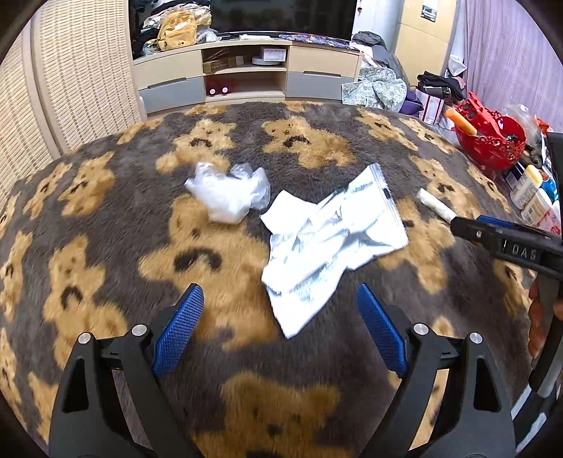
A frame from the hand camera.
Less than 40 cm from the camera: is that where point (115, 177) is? Yes.
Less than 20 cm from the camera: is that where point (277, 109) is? No.
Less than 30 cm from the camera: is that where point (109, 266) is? Yes.
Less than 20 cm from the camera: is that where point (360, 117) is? No.
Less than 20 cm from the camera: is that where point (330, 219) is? Yes.
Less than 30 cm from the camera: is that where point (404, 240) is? Yes.
